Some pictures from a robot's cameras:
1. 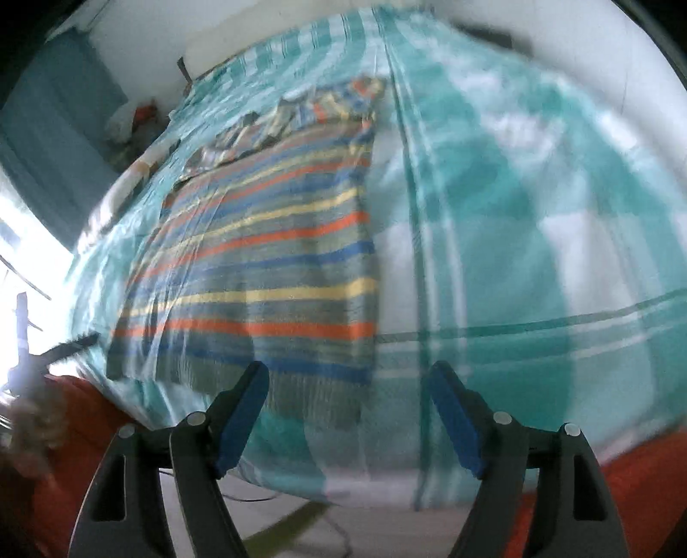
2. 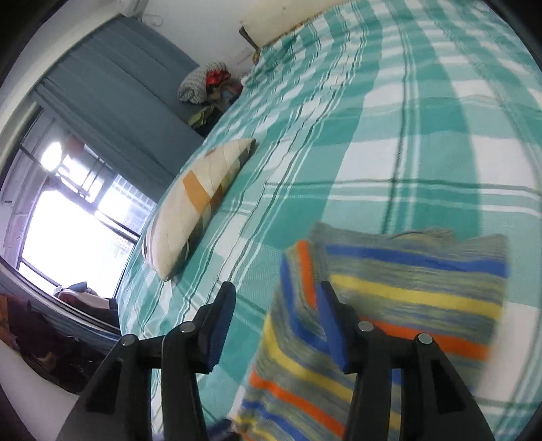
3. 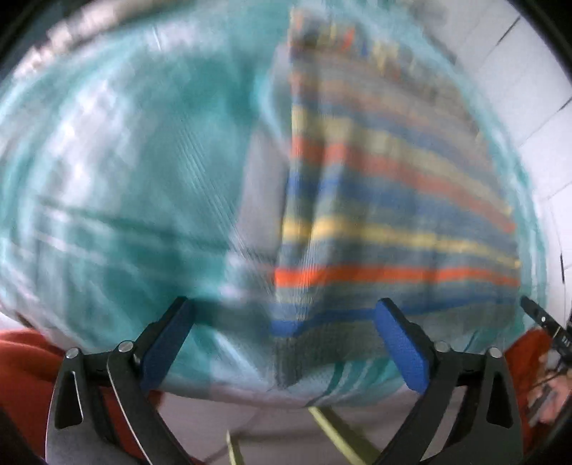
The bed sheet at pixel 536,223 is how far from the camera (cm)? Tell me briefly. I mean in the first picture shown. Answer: I'd say 14.7cm.
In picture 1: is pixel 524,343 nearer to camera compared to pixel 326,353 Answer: yes
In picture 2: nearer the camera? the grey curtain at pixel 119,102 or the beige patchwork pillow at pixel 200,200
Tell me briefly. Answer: The beige patchwork pillow is nearer.
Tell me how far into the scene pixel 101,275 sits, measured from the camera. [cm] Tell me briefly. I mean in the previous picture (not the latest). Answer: 230.8cm.
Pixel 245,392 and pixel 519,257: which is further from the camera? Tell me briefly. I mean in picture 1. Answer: I'd go with pixel 519,257.
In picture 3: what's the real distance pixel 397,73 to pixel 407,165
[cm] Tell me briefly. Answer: Estimated: 20.1cm.
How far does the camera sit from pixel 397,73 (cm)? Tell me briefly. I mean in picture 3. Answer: It's roughly 22.8cm from the lens.
